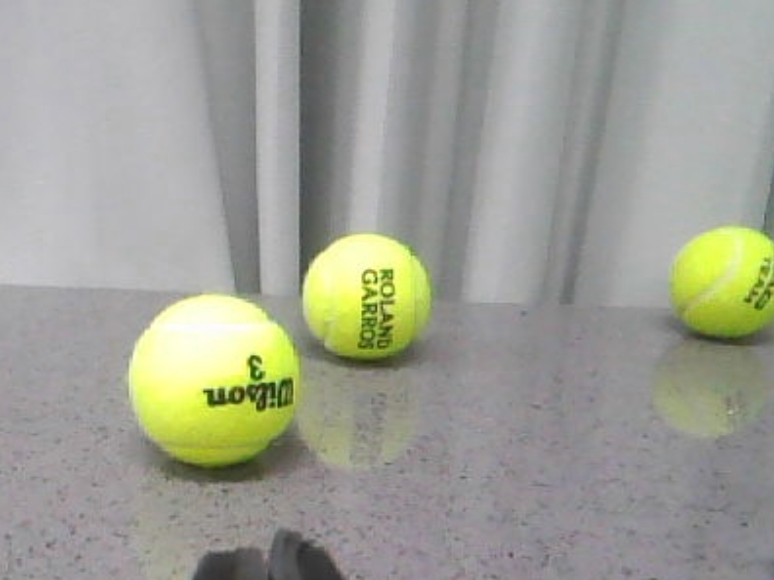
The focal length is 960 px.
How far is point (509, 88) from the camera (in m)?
0.600
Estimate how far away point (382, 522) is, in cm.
34.7
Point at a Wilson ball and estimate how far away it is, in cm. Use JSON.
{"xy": [215, 366], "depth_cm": 35.3}
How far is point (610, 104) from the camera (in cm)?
62.1
